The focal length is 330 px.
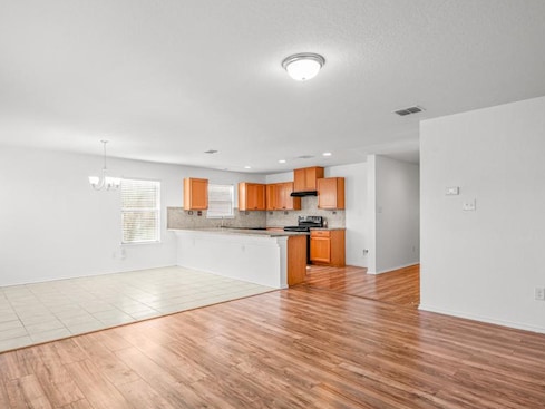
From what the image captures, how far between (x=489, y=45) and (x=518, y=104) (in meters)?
1.66

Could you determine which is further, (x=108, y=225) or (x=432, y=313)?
(x=108, y=225)

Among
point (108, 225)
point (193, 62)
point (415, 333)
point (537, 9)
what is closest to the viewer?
point (537, 9)

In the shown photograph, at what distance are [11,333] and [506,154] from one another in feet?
18.7

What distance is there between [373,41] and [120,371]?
10.3 ft

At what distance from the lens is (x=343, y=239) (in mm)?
8066

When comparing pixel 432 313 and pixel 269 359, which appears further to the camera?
pixel 432 313

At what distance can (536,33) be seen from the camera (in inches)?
89.8

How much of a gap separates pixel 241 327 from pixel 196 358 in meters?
0.87

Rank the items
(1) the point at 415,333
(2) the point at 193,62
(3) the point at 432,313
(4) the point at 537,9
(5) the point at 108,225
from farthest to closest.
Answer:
(5) the point at 108,225 > (3) the point at 432,313 > (1) the point at 415,333 > (2) the point at 193,62 > (4) the point at 537,9

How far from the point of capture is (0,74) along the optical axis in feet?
8.74

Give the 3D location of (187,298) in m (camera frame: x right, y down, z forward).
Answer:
(-1.27, 1.40, 4.83)

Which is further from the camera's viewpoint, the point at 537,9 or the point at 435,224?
the point at 435,224

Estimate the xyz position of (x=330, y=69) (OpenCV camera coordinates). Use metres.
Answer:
(0.47, -1.10, 2.73)

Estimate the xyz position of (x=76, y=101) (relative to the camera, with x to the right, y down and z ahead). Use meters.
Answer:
(-2.05, -1.07, 3.35)

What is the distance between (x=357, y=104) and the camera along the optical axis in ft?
11.9

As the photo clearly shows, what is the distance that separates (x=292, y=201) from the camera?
29.5ft

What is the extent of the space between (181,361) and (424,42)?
122 inches

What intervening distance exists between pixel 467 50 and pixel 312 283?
434cm

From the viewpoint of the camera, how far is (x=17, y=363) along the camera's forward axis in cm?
269

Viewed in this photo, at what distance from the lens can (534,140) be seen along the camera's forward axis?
11.8ft

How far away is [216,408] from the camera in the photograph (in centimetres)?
210

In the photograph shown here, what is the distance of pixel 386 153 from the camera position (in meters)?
6.57
